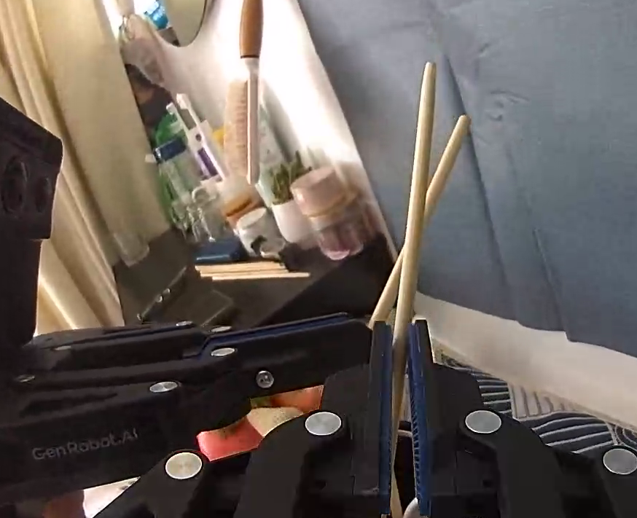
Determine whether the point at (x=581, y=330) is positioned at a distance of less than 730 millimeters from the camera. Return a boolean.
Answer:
True
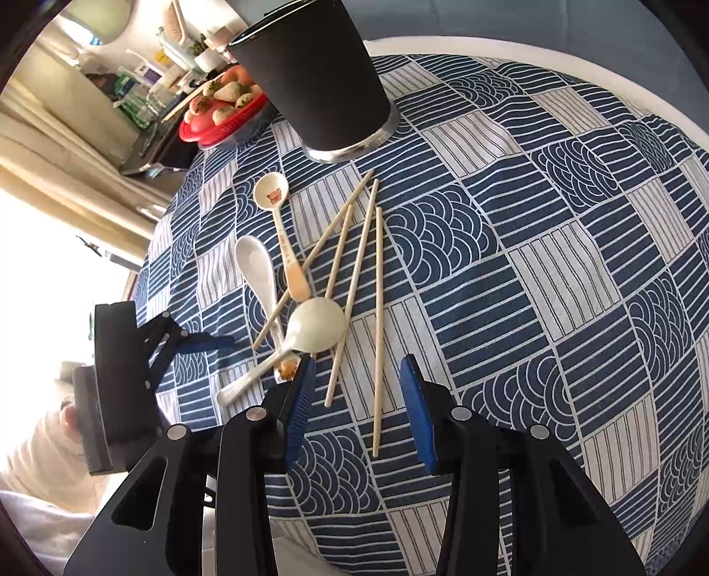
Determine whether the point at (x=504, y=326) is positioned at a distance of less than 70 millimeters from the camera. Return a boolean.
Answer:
False
